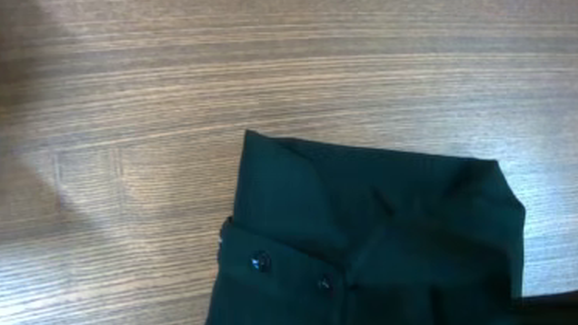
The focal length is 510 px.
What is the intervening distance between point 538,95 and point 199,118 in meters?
0.275

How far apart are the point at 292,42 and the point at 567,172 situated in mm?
252

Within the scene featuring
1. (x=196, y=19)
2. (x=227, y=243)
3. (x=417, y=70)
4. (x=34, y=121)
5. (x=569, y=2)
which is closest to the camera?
(x=227, y=243)

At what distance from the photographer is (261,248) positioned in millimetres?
284

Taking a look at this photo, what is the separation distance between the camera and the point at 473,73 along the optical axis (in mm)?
395

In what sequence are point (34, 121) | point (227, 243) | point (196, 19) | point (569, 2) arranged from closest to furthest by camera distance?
point (227, 243) < point (34, 121) < point (196, 19) < point (569, 2)

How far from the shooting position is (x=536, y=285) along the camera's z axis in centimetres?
39.1

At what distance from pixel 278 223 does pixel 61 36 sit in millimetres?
182

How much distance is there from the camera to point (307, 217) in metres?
0.292

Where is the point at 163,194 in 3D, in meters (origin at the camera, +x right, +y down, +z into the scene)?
(-0.081, 0.021, 0.330)

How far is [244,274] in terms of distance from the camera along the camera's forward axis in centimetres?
28.6

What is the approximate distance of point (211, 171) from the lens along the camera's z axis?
13.34 inches

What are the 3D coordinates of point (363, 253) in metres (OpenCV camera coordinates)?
(0.044, 0.053, 0.292)

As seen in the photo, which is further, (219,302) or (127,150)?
(127,150)

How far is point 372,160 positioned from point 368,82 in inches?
2.27

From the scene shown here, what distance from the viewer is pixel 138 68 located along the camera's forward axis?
335 mm

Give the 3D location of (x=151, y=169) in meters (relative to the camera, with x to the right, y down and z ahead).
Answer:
(-0.089, 0.005, 0.330)

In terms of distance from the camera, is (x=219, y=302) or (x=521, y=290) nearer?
(x=219, y=302)

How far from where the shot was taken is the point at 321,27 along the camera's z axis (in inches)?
14.48

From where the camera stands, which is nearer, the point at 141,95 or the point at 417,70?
the point at 141,95

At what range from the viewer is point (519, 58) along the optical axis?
1.335 feet

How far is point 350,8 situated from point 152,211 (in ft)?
0.665

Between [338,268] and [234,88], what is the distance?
0.143m
